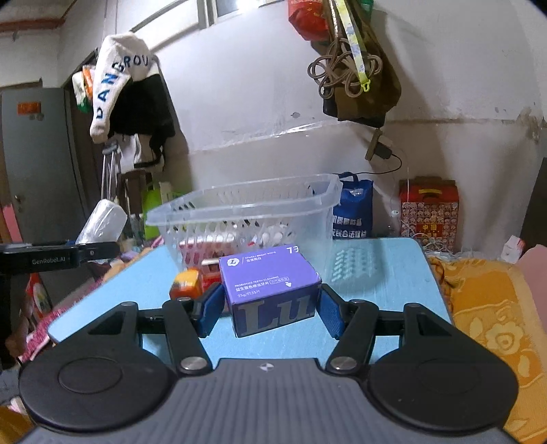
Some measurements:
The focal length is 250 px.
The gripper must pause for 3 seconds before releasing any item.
**Tell me whether the purple box at column 269, row 287 is closer to the camera than the spot at column 423, row 43.**
yep

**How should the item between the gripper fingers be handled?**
It should be held with gentle, even pressure on its sides so that it is not crushed.

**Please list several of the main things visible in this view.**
Black gripper, boxed item, white bin, table, hanging clothes

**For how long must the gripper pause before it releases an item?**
3 seconds

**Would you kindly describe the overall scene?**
A pair of black gripper fingers is in the foreground, with a small box-shaped item between them above a pale blue table. A white bin stands on the table with some red and orange items beside it. Clothing and bags hang in the background near a pale wall.

